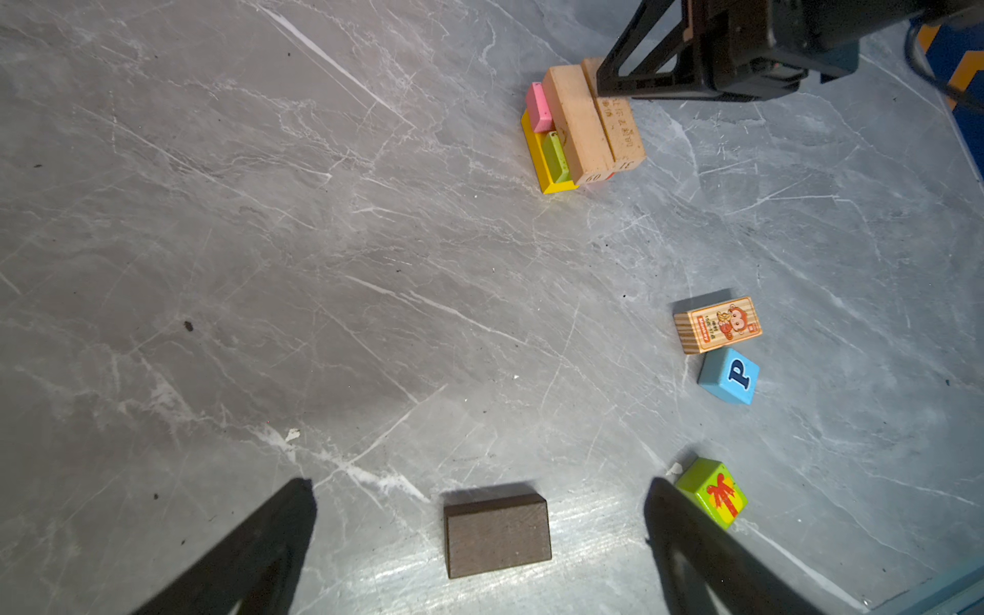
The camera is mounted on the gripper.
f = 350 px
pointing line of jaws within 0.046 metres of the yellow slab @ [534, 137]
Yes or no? no
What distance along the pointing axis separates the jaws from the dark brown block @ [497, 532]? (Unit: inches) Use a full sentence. Moving straight along its axis, the tool tip reaches the level of the dark brown block @ [497, 532] after 2 inches.
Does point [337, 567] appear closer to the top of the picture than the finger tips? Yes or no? No.
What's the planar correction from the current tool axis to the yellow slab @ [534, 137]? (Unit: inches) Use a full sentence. The in-plane displacement from the gripper axis to the yellow slab @ [534, 137] amounts to 2 inches right and 3 inches up.
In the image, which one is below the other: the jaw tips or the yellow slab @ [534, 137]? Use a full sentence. The jaw tips appear below the yellow slab @ [534, 137] in the image.
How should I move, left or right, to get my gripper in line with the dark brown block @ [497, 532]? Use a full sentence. The dark brown block @ [497, 532] is positioned to the gripper's right.
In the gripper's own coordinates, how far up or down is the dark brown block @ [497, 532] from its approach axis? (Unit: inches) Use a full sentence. The gripper's vertical error to the dark brown block @ [497, 532], expressed in its own frame, is 4 inches down.
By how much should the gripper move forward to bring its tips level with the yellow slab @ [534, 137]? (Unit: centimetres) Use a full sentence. Along where the gripper points, the separation between its tips and the yellow slab @ [534, 137] is 22 centimetres.
